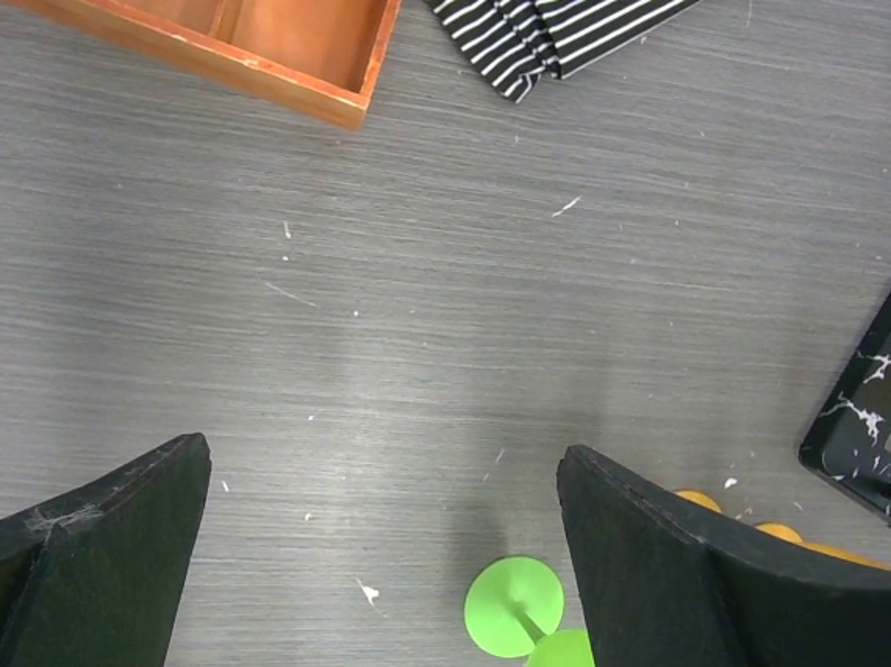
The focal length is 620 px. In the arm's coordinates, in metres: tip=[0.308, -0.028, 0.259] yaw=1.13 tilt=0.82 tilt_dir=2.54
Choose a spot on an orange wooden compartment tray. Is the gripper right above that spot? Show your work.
Orange wooden compartment tray: at (308, 55)
Going straight down, the gripper lands at: (320, 375)
Offset right in the picture ≈ -0.009 m
Offset up in the picture ≈ 0.195 m
Picture right, in the arm's axes = (cos(yaw), sin(yaw)) = (cos(1.13), sin(1.13)) = (0.427, 0.904)
Picture up, in the arm's axes = (-sin(yaw), cos(yaw)) = (-0.904, 0.427)
Move = offset right × picture right + offset up × picture up = -0.009 × (0.427, 0.904) + 0.195 × (-0.904, 0.427) = (-0.180, 0.075) m
Goal = tip + move = (0.308, -0.028) + (-0.180, 0.075) = (0.128, 0.047) m
Distance to move = √((-0.180)² + 0.075²) = 0.195 m
Lined up (within 0.02 m)? 0.195 ≥ 0.02, so no
